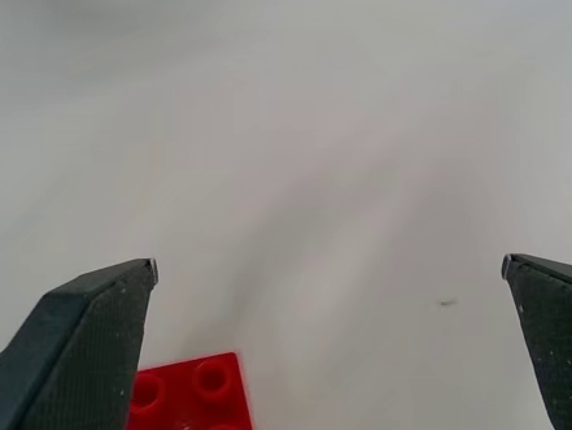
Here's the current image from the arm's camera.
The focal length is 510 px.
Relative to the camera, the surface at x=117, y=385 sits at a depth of 8.2 centimetres.
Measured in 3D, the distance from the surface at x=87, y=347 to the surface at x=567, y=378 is 7.3 centimetres.
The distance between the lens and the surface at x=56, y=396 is 6.2 centimetres.
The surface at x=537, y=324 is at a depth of 8.9 centimetres.
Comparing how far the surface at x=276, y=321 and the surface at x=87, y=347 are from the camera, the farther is the surface at x=276, y=321.
